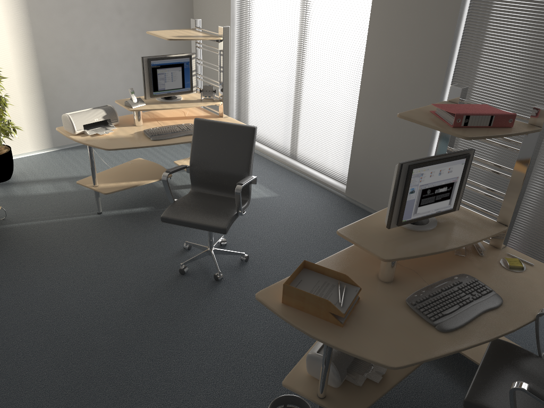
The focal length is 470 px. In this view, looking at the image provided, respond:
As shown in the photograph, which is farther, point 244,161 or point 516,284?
point 244,161

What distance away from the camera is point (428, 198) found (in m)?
2.50

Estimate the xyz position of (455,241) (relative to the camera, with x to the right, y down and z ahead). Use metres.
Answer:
(0.97, 0.20, 2.49)

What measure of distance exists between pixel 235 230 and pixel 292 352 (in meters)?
1.47

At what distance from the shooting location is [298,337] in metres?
3.05

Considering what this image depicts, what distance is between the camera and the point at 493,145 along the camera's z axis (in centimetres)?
354

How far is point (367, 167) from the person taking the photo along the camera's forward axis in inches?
176

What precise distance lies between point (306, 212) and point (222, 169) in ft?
4.06

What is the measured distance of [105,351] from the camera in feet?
9.38

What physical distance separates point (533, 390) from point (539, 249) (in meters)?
2.01

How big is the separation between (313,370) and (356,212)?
2.37 m

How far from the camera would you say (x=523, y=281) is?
2.47 metres

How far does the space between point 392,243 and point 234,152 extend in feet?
4.94

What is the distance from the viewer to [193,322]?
3.12 m

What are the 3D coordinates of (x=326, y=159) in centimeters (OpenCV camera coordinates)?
(58, -47, 496)

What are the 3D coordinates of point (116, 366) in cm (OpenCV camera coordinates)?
(-91, 95, 277)

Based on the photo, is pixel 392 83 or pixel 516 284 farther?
pixel 392 83

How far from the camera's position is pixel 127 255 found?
3.74 meters

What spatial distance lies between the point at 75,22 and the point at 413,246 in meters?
4.49

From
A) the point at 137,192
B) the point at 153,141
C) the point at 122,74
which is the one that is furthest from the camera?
the point at 122,74

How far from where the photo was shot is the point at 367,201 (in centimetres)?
458

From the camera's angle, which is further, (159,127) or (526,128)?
(159,127)

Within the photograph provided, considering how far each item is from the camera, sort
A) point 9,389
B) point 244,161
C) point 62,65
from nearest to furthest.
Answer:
point 9,389
point 244,161
point 62,65
